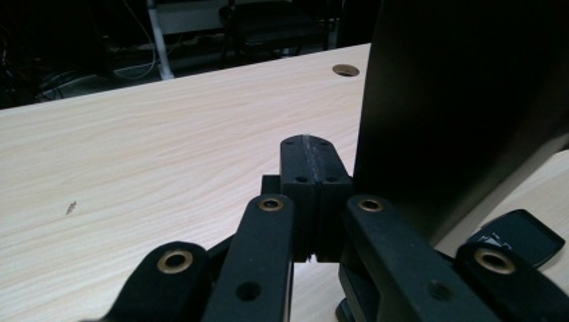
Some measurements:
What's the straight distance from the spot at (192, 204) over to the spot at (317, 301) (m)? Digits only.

0.152

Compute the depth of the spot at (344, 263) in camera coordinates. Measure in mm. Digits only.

86

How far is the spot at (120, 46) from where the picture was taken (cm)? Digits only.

178.2

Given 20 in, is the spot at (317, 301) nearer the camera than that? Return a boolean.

True

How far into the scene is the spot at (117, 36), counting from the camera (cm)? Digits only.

174.2

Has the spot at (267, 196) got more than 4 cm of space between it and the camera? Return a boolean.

True

